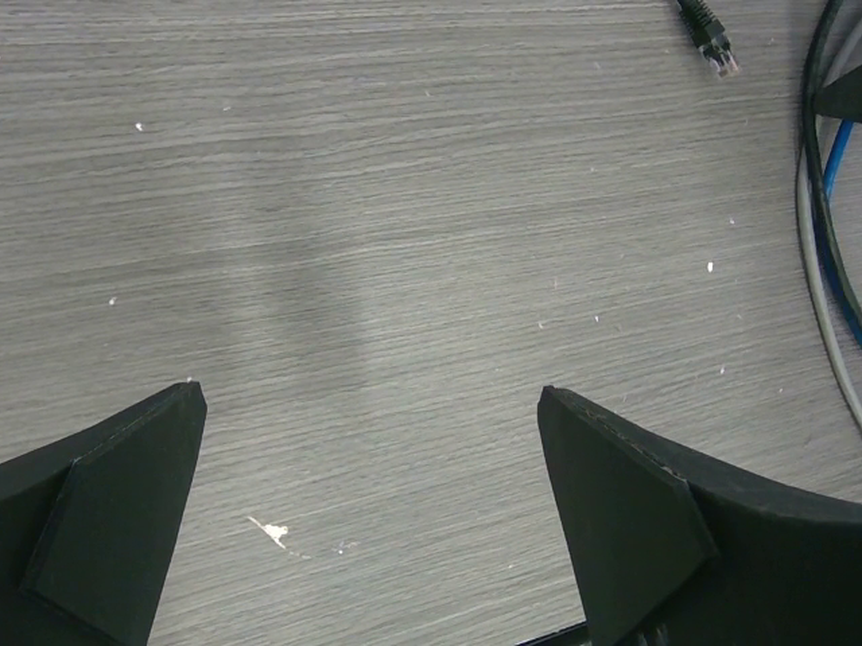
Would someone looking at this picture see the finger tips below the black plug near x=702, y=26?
Yes.

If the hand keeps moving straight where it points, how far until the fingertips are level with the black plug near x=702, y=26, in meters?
Roughly 0.228 m.

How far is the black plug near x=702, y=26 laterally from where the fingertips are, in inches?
6.7 in right.

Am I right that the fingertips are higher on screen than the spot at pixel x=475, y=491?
Yes.

